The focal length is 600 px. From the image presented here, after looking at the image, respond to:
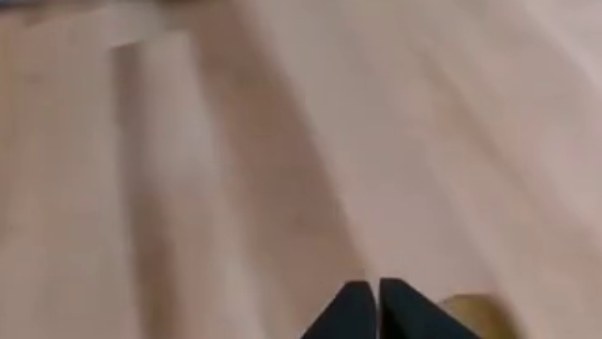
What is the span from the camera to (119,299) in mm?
229

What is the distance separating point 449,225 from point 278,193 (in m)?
0.072

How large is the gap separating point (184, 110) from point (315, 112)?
2.51 inches

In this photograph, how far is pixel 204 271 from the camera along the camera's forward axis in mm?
234

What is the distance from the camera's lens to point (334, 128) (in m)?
0.278

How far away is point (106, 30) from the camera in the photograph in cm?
34.3

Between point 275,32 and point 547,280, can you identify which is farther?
point 275,32

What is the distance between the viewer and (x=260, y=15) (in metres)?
0.339

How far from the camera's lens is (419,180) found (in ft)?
0.832

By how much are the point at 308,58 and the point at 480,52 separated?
0.086 meters

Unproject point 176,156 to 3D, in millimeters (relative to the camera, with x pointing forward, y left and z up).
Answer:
(275, 56, 5)

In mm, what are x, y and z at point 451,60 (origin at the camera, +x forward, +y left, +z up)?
(301, -75, 54)

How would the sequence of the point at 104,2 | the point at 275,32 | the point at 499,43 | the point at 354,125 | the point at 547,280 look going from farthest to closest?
the point at 104,2
the point at 275,32
the point at 499,43
the point at 354,125
the point at 547,280

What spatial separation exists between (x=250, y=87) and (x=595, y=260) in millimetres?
173

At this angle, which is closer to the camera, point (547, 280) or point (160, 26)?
point (547, 280)

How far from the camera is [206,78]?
30.8 cm

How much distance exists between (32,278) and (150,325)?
0.056 metres

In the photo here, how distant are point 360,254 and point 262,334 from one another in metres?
0.049

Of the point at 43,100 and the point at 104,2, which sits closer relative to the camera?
the point at 43,100

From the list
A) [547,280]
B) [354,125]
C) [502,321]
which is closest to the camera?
[502,321]

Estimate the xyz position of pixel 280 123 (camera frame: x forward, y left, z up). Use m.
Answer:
(0.283, 0.009, 0.021)

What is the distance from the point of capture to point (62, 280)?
0.777 ft

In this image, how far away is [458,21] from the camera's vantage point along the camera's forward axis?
1.051 ft
